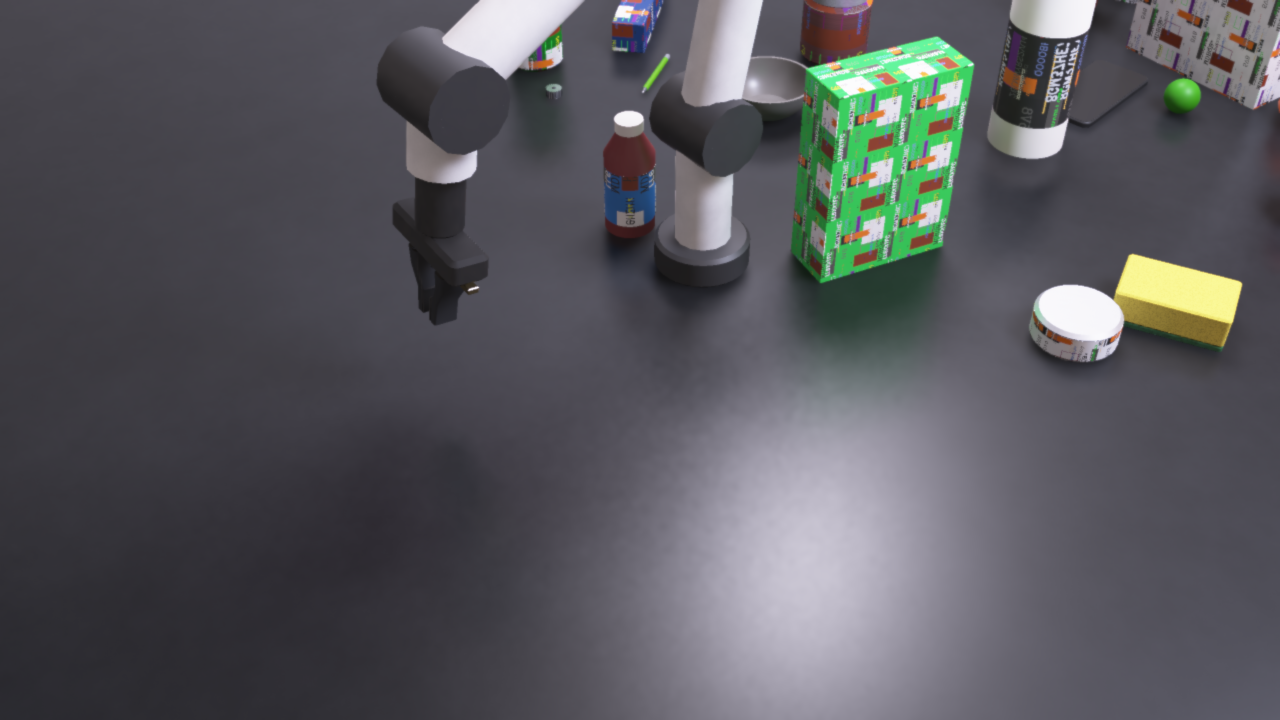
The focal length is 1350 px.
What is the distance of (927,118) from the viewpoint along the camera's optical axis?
1324 mm

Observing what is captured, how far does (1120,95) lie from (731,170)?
0.634 meters

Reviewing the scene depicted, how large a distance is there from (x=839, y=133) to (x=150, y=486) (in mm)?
710

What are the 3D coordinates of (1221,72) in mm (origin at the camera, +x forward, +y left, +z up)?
(1677, -724, 358)

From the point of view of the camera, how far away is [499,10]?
107.8cm

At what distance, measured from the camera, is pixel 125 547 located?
1135 millimetres

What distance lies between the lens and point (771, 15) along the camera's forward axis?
6.092 feet

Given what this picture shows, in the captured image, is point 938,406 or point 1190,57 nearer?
point 938,406

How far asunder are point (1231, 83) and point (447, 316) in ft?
3.472

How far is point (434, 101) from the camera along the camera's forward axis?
104.7 centimetres

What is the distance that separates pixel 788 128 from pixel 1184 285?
1.679 feet

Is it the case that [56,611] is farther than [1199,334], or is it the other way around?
[1199,334]

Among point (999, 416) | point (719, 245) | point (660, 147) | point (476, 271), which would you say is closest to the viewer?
point (476, 271)

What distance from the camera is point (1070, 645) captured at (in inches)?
41.48

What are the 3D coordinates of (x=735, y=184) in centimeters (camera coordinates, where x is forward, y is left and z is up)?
(154.3, -10.9, 20.1)

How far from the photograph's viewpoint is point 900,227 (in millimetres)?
1403

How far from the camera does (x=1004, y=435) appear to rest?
1.231 m
